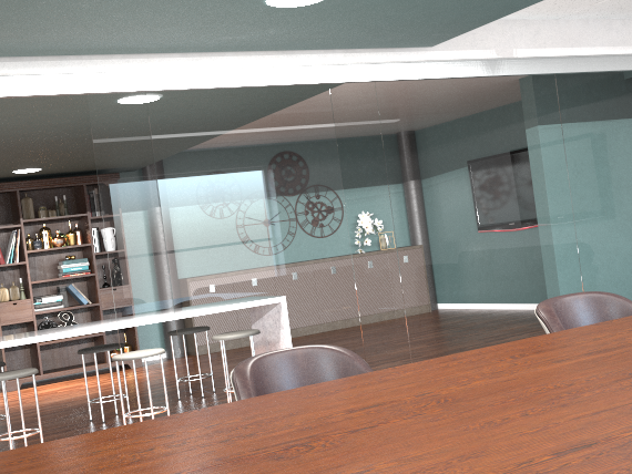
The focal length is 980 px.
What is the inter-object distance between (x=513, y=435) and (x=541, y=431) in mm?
48

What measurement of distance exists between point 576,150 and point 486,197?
76 cm

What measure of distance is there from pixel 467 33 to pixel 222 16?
1.90 metres

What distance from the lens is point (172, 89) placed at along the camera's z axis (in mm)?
4824

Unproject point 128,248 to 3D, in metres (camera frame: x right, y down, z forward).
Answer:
(-0.88, 0.05, 4.72)

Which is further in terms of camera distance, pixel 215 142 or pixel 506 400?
pixel 215 142

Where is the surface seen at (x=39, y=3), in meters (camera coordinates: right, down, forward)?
(-0.98, -0.83, 3.59)

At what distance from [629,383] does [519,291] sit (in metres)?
3.81

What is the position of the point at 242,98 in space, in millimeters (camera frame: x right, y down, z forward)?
(-368, -702, 4997)

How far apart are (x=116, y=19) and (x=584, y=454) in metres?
3.02

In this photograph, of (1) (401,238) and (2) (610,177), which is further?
(2) (610,177)

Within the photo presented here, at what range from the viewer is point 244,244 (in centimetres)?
496

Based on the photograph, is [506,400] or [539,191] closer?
[506,400]

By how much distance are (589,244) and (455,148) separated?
1.11 metres

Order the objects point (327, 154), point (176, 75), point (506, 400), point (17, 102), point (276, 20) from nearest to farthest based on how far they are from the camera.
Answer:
point (506, 400), point (276, 20), point (176, 75), point (327, 154), point (17, 102)

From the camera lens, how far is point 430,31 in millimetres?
4924

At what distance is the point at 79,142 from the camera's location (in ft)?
25.2

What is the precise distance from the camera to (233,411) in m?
2.28

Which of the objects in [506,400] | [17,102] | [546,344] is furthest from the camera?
[17,102]

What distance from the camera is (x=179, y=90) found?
15.9ft

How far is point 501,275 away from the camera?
563cm

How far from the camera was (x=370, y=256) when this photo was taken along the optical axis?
17.3 ft

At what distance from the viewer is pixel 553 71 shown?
586 centimetres
